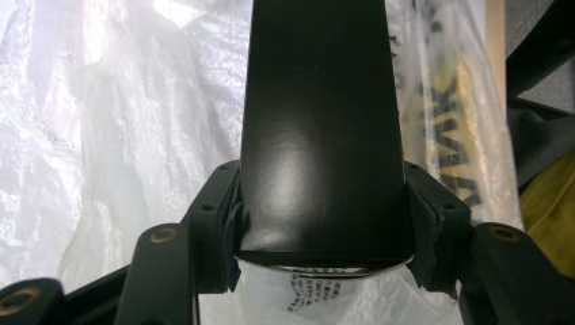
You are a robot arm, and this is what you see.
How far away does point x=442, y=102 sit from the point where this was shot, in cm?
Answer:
15.7 cm.
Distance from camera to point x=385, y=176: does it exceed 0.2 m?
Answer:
No.
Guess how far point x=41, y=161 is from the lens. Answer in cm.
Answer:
16.8 cm.
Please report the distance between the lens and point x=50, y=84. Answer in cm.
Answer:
17.7 cm.
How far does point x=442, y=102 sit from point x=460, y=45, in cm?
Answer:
3.4 cm.
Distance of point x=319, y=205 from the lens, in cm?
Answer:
8.3 cm.
